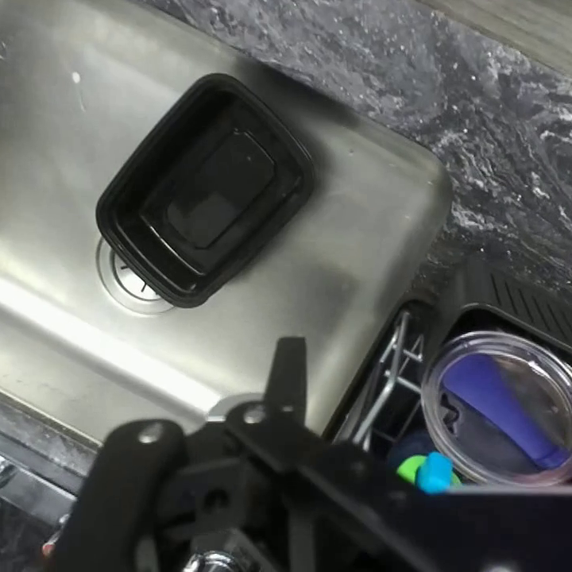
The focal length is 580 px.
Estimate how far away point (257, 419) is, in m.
0.113
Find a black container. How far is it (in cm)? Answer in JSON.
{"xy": [210, 187], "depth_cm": 63.0}
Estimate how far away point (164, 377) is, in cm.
69.6
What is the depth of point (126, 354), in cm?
69.6
